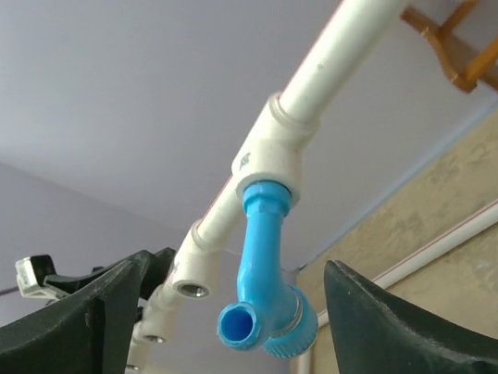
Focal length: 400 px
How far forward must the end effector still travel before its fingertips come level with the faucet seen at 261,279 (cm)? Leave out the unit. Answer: 2.1
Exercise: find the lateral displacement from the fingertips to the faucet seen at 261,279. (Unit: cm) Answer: right: 1.4
